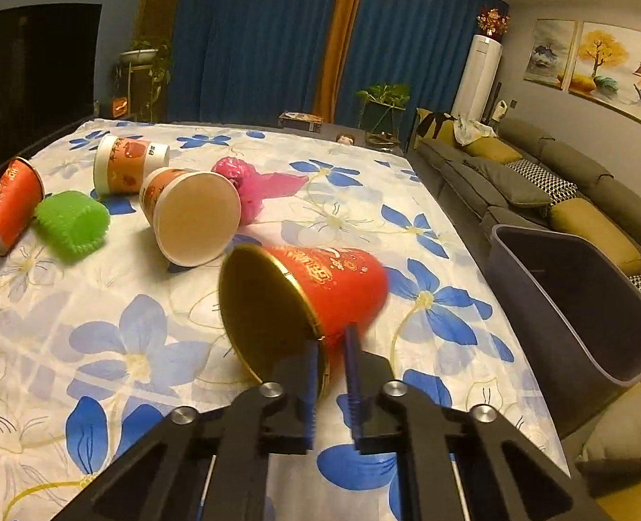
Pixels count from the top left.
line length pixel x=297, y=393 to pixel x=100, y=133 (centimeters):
68.3
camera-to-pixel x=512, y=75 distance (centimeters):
216.8
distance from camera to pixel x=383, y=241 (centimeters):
29.2
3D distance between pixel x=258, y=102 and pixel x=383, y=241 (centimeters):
321.8
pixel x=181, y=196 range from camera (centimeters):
18.0
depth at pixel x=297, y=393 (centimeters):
7.8
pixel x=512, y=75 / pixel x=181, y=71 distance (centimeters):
368.3
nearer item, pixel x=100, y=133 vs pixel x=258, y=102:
pixel x=100, y=133
